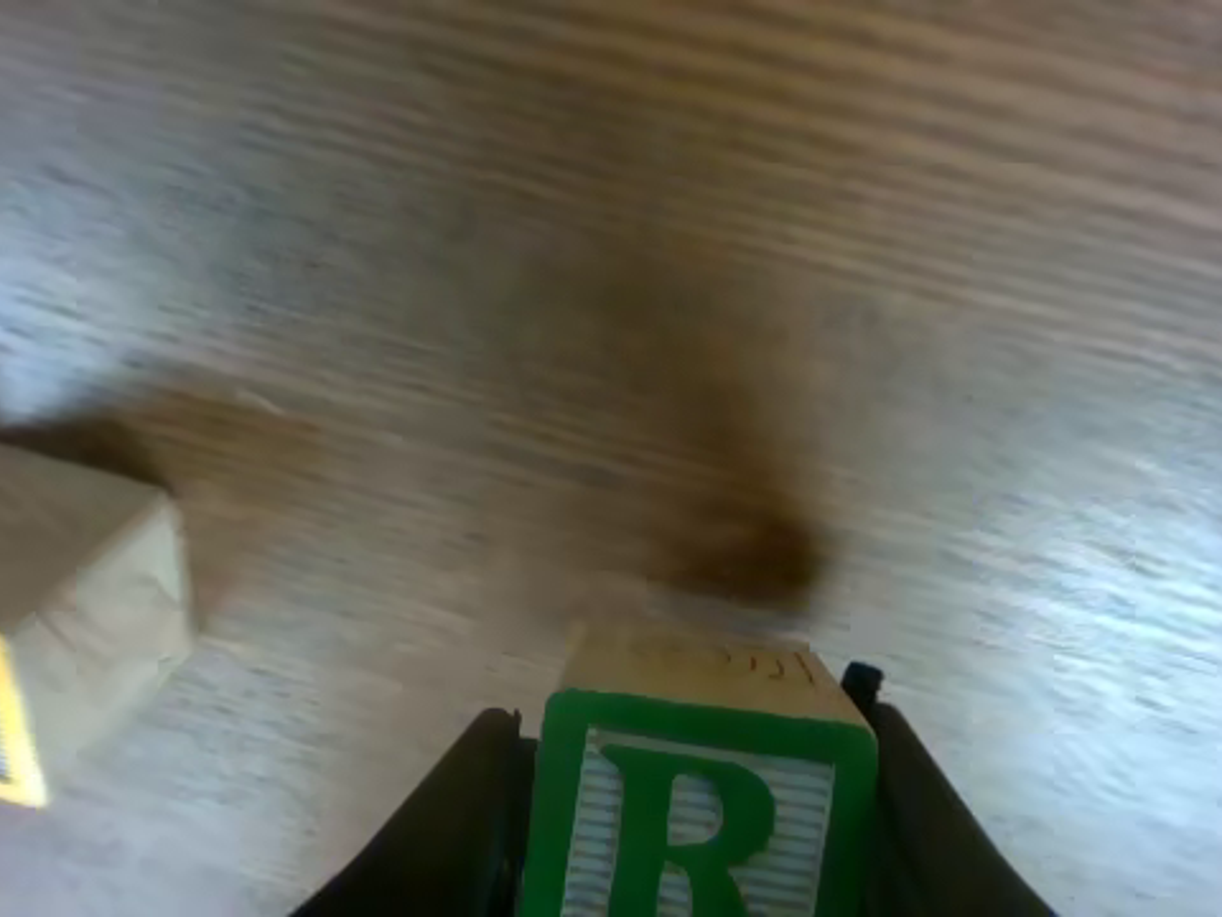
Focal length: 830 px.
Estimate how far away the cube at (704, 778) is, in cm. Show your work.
Actual size ≈ 3.0 cm
Endpoints: (539, 765), (874, 793)
Size in the image = √((874 − 539)² + (793 − 765)²) = 336 px
Depth = focal length × actual size ÷ size in the image = 830 × 3.0 ÷ 336 = 7.4 cm
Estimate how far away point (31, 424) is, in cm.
11.1
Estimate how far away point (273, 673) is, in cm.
12.8
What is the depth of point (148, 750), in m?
0.142
